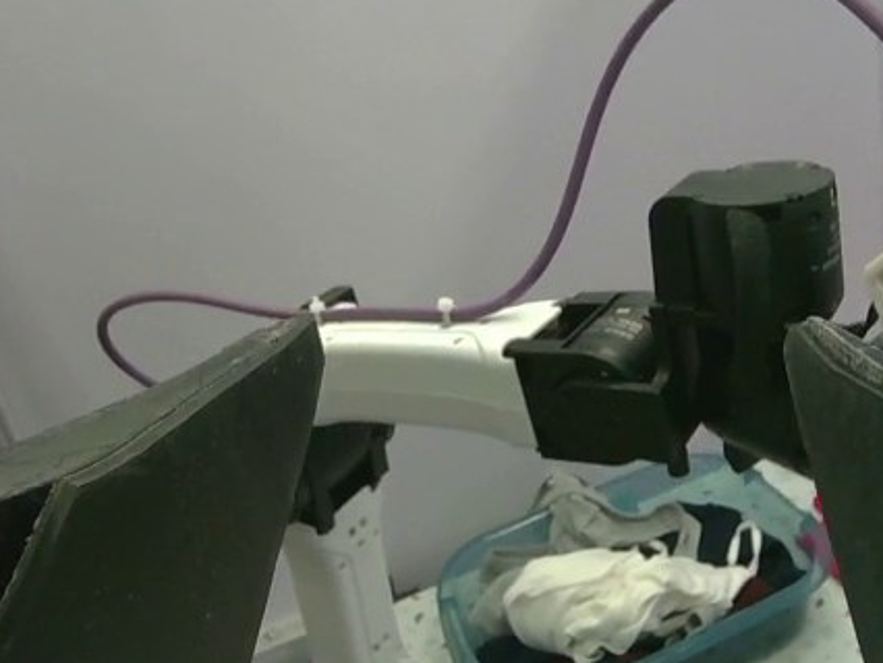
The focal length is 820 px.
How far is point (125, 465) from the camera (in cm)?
8.3
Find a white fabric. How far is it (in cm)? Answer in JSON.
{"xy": [585, 603], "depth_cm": 71.0}
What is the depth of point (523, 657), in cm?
72.6
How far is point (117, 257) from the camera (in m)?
0.757
